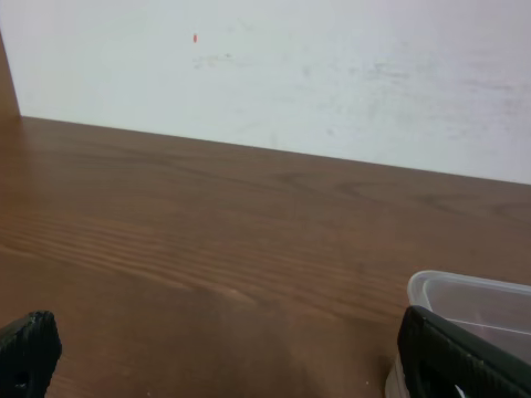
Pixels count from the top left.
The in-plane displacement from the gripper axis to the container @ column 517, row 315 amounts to 17 cm to the right and 8 cm down.
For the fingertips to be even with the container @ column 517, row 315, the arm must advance 9 cm.
